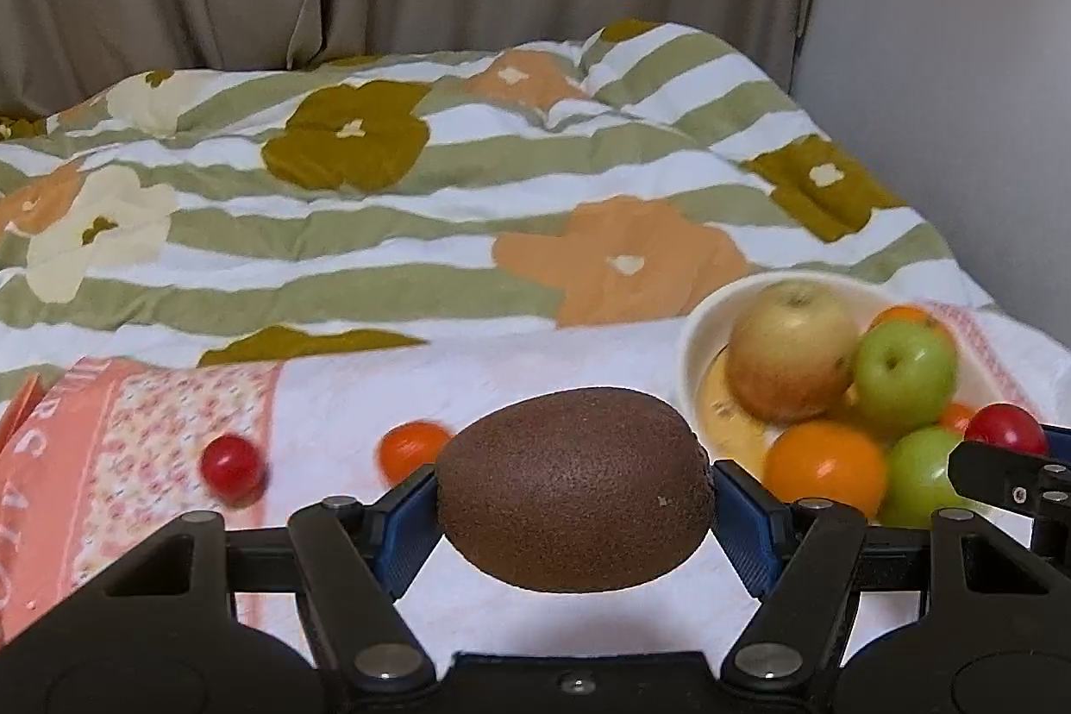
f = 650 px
(1) If the brown kiwi were spun around to face directly toward the red tomato at (231, 465), which side of the picture would it be facing, left or right?
Solution: left
(2) With only rightward moves allowed in the camera's view, which of the brown kiwi or the red tomato at (231, 465) should be moved to close the gap between them?
Solution: the red tomato
(3) Suppose a depth sensor's output is colored so far things are bright and near things are dark. Which of the brown kiwi or the red tomato at (231, 465) shows up brighter?
Solution: the red tomato
